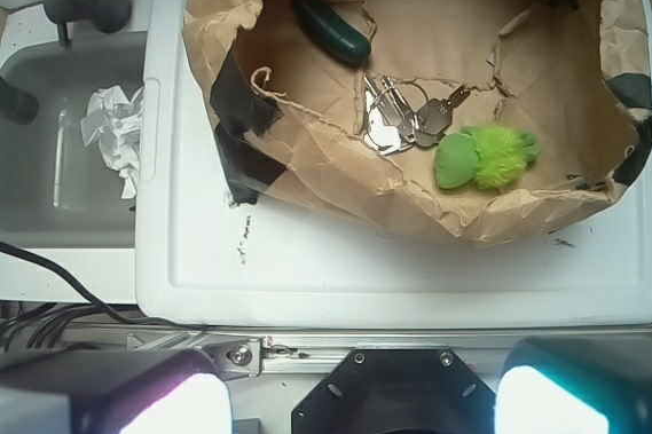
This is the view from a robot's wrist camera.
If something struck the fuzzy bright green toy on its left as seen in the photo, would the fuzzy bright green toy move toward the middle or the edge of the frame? The edge.
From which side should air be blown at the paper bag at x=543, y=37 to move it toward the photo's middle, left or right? Right.
